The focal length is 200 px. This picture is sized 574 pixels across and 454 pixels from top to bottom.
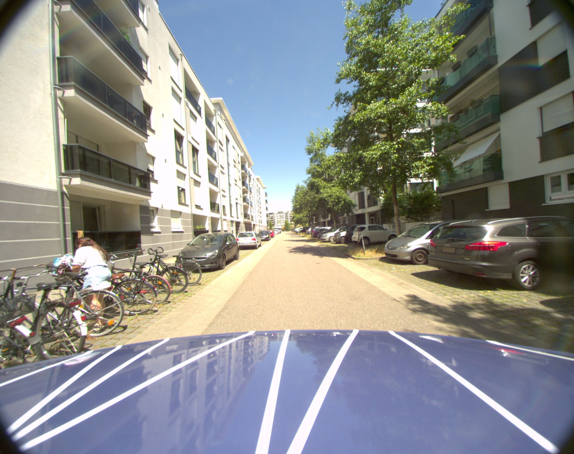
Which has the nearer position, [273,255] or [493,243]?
[493,243]

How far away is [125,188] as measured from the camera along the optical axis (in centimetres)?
839

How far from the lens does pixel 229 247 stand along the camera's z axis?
867 cm

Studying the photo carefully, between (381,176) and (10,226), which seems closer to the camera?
(10,226)

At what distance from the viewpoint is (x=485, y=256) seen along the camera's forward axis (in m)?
4.17

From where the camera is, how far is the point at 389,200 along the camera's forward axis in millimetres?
21163

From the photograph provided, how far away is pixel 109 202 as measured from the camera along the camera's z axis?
8.21 metres

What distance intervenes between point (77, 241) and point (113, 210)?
3.50 meters

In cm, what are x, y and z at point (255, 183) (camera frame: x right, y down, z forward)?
(-827, -1161, 5166)

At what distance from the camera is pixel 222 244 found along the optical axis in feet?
28.1

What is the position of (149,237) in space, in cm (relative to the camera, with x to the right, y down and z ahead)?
(-722, 43, 1047)

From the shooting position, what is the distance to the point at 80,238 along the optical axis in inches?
272

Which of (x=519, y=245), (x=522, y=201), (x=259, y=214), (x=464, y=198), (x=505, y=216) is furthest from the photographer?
(x=259, y=214)

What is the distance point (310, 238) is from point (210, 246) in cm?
2295

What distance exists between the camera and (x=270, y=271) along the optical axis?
792 centimetres

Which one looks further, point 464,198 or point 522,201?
point 464,198

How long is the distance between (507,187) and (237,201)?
27.9 meters

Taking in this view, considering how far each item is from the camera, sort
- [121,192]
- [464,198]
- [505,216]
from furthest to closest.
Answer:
[464,198]
[505,216]
[121,192]

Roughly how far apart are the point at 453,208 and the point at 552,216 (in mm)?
4825

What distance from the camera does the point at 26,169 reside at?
18.5ft

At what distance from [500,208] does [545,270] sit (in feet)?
28.3

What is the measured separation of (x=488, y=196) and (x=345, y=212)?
1194 cm

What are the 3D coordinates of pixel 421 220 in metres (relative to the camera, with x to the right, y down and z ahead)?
(10.90, -0.68, 16.48)
